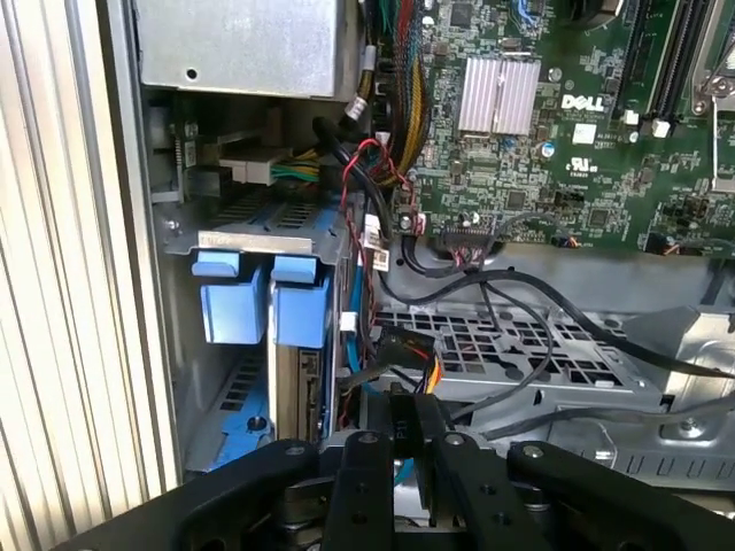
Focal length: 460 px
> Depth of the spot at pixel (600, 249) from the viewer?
32.8 centimeters.
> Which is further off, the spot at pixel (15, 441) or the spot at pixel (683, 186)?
The spot at pixel (15, 441).
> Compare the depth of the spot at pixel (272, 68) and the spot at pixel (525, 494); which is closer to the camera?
The spot at pixel (525, 494).
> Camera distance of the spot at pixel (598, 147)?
29.0 centimeters.
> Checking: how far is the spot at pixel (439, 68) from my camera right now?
27.5 centimeters.
